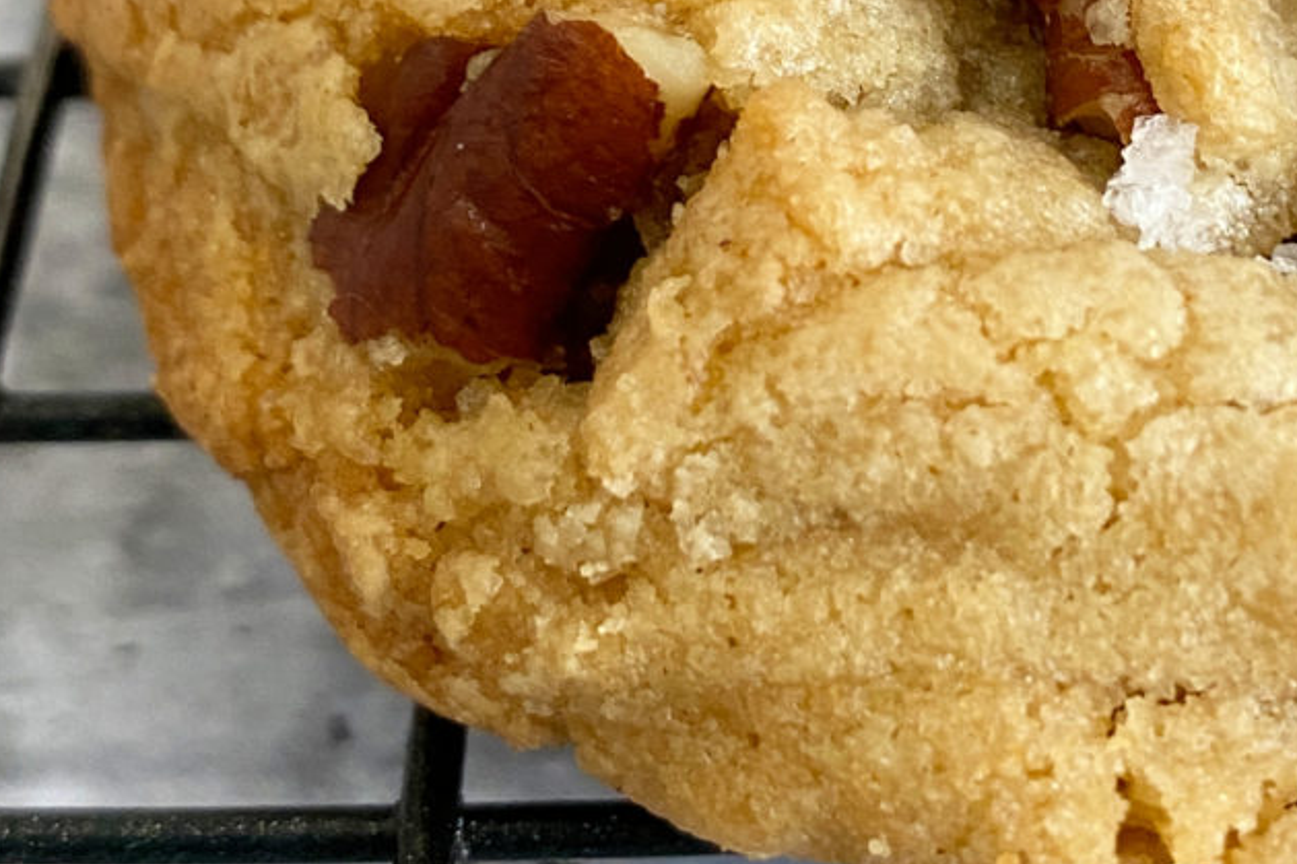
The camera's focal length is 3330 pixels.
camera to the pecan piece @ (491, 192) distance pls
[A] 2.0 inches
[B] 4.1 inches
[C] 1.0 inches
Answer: [B] 4.1 inches
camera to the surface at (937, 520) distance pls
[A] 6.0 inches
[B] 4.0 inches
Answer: [B] 4.0 inches
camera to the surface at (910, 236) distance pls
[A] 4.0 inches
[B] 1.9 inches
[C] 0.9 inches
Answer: [A] 4.0 inches
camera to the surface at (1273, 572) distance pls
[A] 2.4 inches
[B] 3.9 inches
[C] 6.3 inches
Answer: [B] 3.9 inches
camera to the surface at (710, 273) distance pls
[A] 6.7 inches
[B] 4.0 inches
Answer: [B] 4.0 inches
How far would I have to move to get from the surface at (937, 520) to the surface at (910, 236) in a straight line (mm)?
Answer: 9 millimeters.
